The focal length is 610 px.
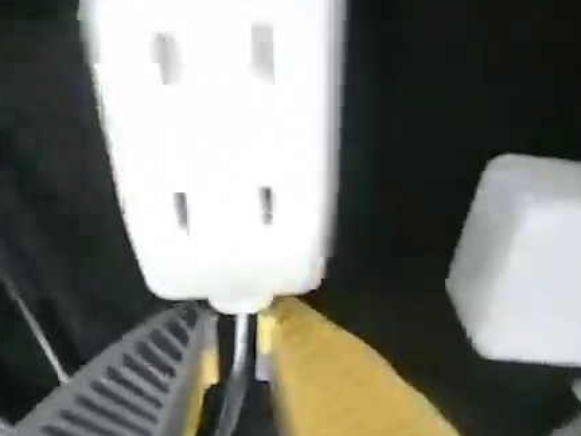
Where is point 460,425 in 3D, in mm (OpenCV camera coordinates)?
(35, 43, 130)

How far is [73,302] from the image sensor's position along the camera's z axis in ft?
0.35

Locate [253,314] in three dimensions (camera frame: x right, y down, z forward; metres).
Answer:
(-0.007, 0.017, 0.109)

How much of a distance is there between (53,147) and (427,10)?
0.06 m

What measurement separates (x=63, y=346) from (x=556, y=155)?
9.0cm

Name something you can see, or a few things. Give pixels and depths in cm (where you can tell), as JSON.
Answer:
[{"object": "two-socket outlet block", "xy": [213, 120], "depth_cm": 8.4}, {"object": "thin cord", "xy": [236, 364]}]

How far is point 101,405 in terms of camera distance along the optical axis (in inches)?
3.51

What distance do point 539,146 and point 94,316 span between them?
0.08 meters

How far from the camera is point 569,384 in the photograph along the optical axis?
4.93 inches

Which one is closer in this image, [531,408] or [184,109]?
[184,109]

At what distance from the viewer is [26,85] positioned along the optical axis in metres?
0.09

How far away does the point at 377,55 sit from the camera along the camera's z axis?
87 mm

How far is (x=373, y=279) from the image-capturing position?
10.9cm

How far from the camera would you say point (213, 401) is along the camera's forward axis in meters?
0.12

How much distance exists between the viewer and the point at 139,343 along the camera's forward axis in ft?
0.33
